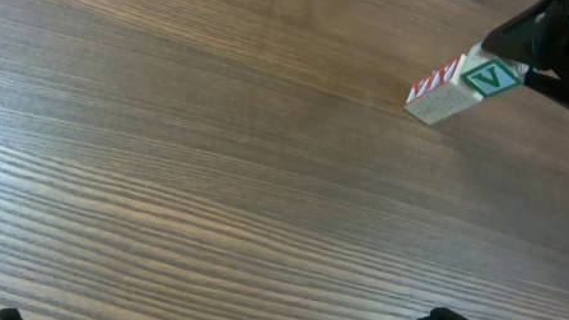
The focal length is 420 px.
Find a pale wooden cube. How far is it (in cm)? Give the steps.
Position in the image: (439, 96)
Edge pixels: (432, 74), (452, 114)
Span in the image = √((452 - 432)² + (114 - 74)²) = 45 px
Real span ≈ 3.9 cm
Distance from the camera = focal length × real span / span in the image = 420 × 3.9 / 45 = 36.4 cm
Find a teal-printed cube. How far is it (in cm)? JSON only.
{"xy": [490, 79], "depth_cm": 29.7}
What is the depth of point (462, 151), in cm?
38.2
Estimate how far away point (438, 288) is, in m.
0.35
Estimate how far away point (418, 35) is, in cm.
39.7
